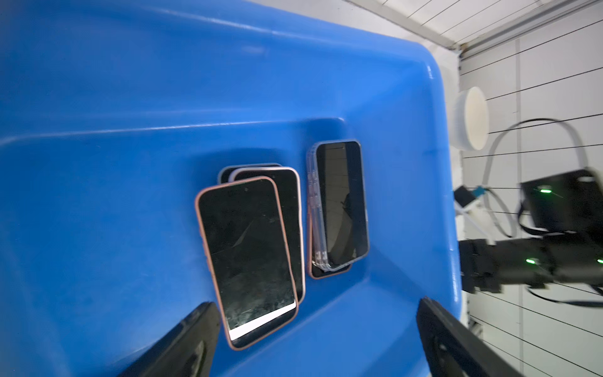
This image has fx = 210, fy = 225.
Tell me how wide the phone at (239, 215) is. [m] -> The width across the phone at (239, 215) works out to 0.077 m.
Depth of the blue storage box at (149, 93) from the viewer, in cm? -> The blue storage box at (149, 93) sits 14.2 cm from the camera.
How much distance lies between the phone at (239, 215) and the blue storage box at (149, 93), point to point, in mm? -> The estimated distance from the blue storage box at (149, 93) to the phone at (239, 215) is 109 mm.
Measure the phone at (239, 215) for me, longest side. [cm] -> In real life, the phone at (239, 215) is about 15.0 cm long.
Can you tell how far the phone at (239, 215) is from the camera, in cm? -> The phone at (239, 215) is at a depth of 19.7 cm.
